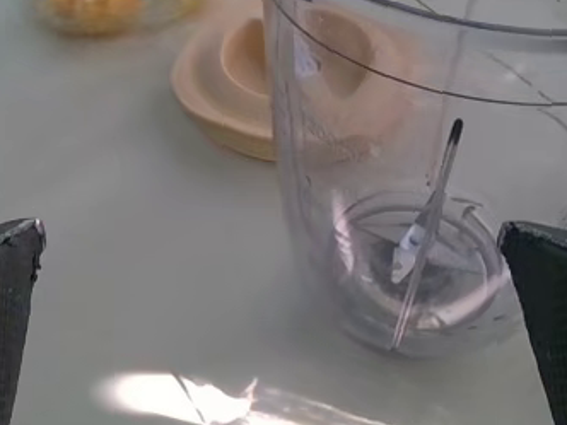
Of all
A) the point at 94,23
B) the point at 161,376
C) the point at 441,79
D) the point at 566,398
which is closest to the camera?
the point at 566,398

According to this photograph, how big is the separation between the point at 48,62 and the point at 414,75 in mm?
329

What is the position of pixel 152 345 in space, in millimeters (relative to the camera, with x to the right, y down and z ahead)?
(-57, 58, 290)

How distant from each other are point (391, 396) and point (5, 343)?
0.718ft

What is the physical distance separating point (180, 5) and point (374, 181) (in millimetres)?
286

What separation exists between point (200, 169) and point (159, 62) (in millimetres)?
96

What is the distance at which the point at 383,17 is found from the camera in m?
0.133

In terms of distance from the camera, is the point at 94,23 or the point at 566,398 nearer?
the point at 566,398

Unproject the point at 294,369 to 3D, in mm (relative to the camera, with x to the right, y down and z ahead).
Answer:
(4, 66, 284)

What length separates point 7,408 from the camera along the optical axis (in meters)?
0.082

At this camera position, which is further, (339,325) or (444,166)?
(339,325)

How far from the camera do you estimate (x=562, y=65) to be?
0.131 m

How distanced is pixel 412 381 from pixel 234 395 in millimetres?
73

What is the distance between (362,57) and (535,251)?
0.222 feet

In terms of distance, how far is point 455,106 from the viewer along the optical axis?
144mm

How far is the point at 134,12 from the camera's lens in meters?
0.409

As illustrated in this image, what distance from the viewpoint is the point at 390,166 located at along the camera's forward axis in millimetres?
172

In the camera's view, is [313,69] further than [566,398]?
Yes

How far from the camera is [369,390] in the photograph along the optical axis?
0.915ft

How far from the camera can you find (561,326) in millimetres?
88

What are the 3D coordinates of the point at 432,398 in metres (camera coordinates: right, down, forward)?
(0.059, 0.074, 0.277)

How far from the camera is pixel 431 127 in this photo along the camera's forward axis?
0.152 meters

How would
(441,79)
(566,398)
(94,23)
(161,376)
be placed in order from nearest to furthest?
(566,398)
(441,79)
(161,376)
(94,23)
